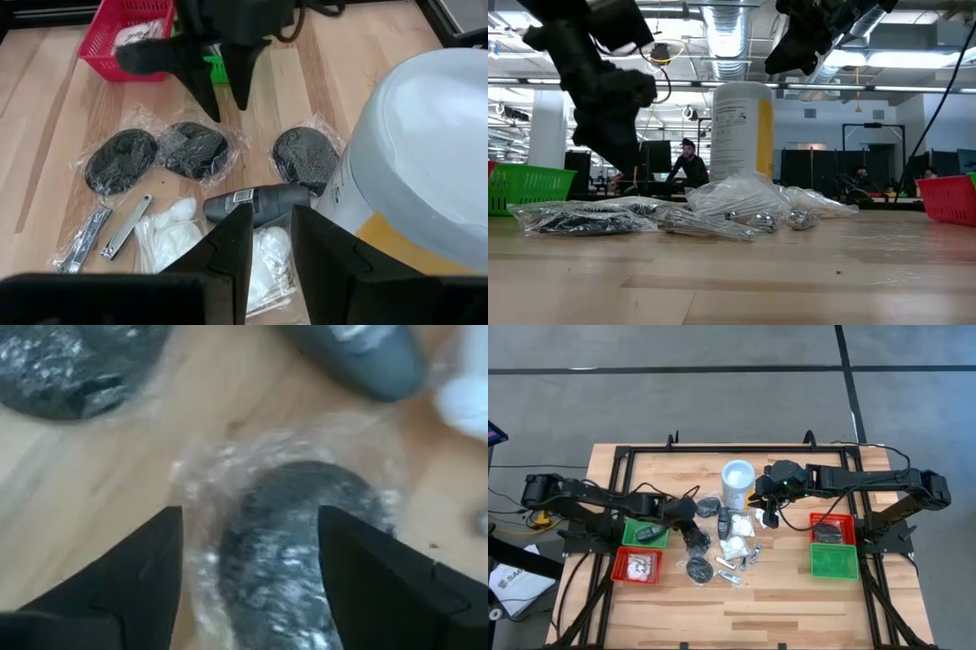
1. Identify whether the bagged black round pot seen at column 284, row 556 is left or right of the gripper in the image.
Right
2. If I want the jaws centered on the bagged black round pot seen at column 284, row 556 vertically in the wrist view, how far up or down do I go? In centimeters, please. A rough figure will do.
Down by 3 cm
3. Question for the scene: gripper goes 7 cm ahead in its facing direction — is the bagged black round pot seen at column 284, row 556 still beyond it? True or false?
False
